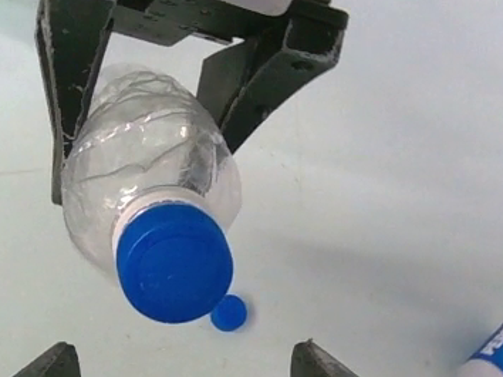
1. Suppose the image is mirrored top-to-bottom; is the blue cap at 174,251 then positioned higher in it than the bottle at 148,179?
Yes
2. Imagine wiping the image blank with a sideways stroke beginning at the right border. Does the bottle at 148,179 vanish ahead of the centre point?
No
